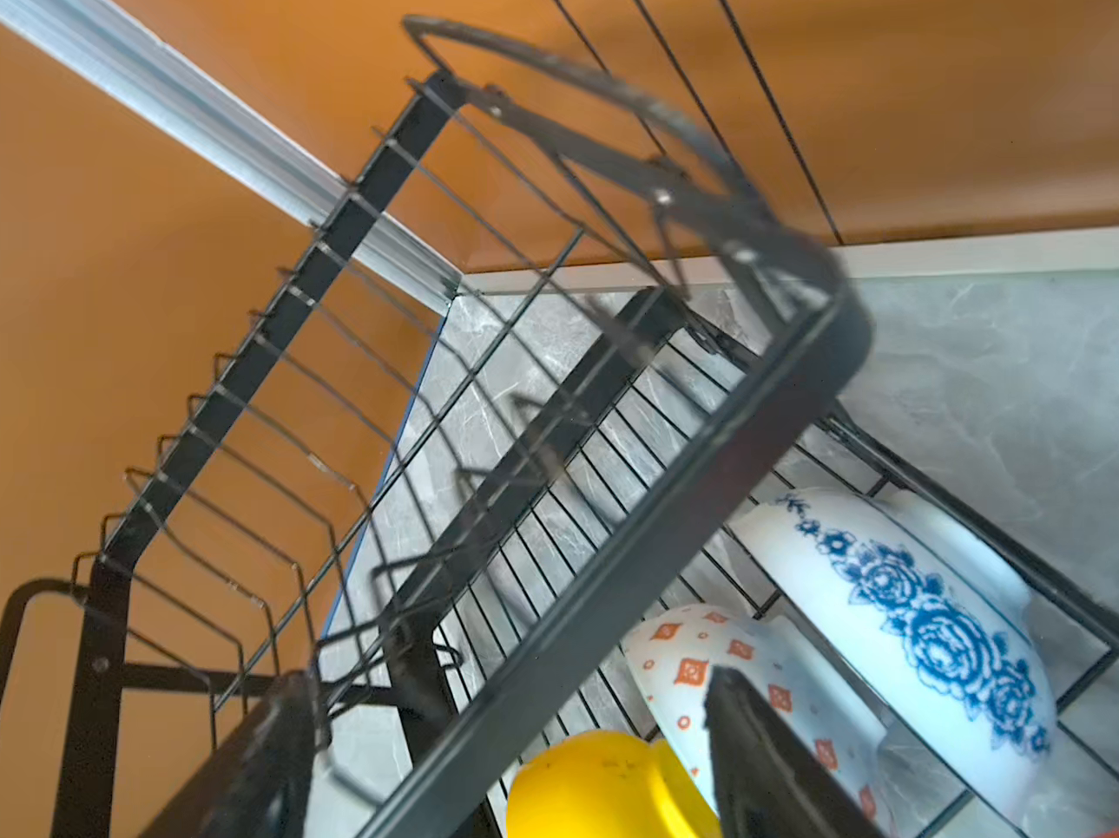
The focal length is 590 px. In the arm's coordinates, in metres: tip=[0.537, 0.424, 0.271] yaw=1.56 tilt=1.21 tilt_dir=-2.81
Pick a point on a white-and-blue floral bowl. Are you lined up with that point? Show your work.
White-and-blue floral bowl: at (902, 585)
Where the gripper would land, going straight down: (567, 709)
Offset right in the image ≈ 0.042 m
Offset up in the image ≈ 0.037 m
Image right, in the arm's axes = (cos(yaw), sin(yaw)) = (cos(1.56), sin(1.56)) = (0.011, 1.000)
Image up, in the arm's axes = (-sin(yaw), cos(yaw)) = (-1.000, 0.011)
Move = offset right × image right + offset up × image up = 0.042 × (0.011, 1.000) + 0.037 × (-1.000, 0.011) = (-0.037, 0.042) m
New position = tip + move = (0.537, 0.424) + (-0.037, 0.042) = (0.500, 0.466) m
Length of the move = √((-0.037)² + 0.042²) = 0.056 m
Lined up (within 0.02 m)? 0.056 ≥ 0.02, so no
